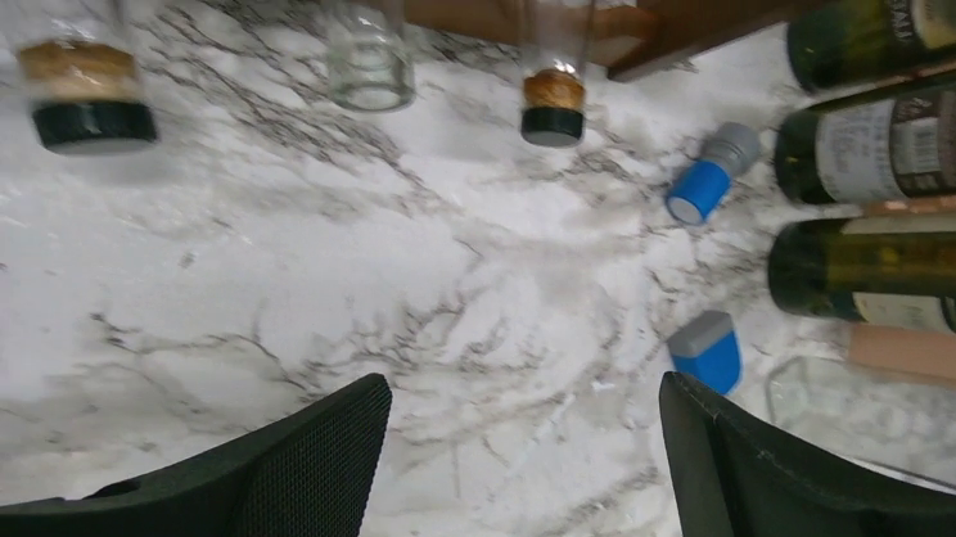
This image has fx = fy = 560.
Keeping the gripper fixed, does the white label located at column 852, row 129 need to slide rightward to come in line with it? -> no
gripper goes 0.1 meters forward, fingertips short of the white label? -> yes
